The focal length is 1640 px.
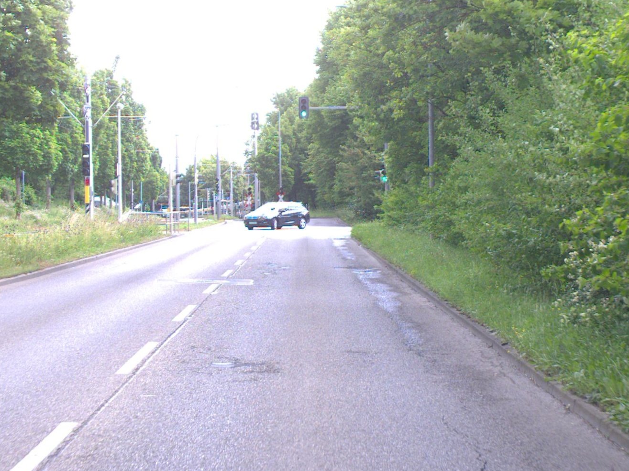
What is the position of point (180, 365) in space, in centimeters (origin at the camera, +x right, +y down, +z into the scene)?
(-124, 120, 1517)

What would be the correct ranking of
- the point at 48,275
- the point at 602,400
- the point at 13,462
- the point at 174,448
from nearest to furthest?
the point at 13,462, the point at 174,448, the point at 602,400, the point at 48,275

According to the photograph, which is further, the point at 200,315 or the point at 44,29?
the point at 44,29

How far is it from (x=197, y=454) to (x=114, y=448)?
53 cm

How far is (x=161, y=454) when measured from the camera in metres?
10.00

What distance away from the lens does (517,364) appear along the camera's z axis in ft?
49.9

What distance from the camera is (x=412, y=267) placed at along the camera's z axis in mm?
34638

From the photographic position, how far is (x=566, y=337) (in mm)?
14162

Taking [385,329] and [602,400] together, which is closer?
[602,400]

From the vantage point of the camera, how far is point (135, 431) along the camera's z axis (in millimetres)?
10961

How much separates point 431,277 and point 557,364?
15.6m

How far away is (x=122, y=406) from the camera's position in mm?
12206

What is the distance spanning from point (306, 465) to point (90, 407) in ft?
9.51

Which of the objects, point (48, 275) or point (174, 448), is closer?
point (174, 448)

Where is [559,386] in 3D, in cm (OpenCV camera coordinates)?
(194, 119, 1299)

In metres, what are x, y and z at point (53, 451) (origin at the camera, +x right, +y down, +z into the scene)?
(-1.59, 1.31, 9.98)

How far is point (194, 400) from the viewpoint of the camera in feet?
41.4

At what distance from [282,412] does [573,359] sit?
230 centimetres

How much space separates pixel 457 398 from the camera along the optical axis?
42.1 ft

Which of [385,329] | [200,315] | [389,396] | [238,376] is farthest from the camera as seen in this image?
[200,315]

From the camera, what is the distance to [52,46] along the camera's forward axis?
1285 inches

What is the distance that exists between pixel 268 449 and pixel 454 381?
4.16 m

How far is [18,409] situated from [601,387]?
4.18 m
